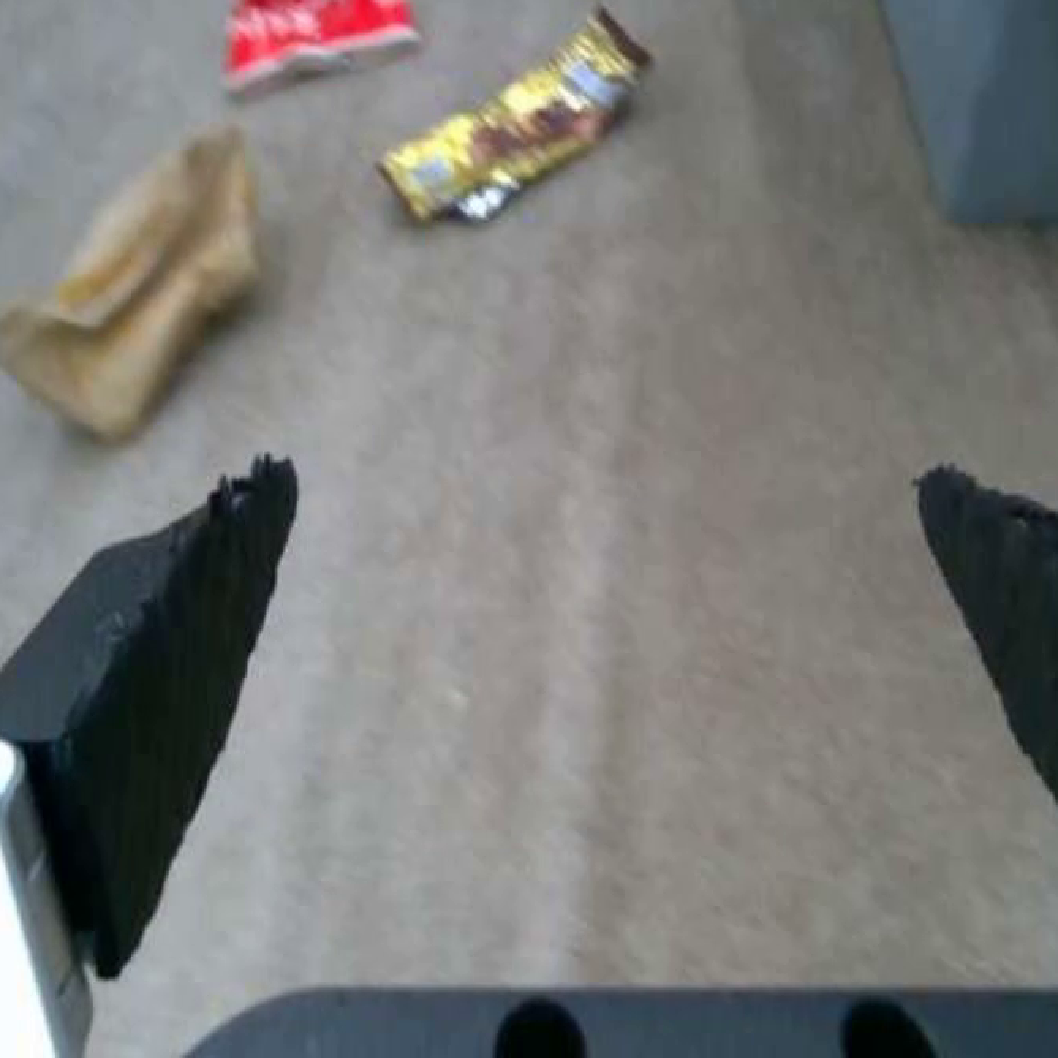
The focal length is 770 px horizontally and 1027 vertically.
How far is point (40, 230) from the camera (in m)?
0.601
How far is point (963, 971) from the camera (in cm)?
29.0
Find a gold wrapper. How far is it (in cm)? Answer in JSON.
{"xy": [467, 166], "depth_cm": 55.2}
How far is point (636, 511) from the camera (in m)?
0.409
